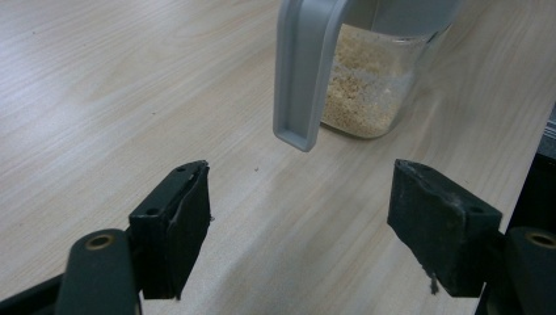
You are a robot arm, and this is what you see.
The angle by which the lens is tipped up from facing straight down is 36°.
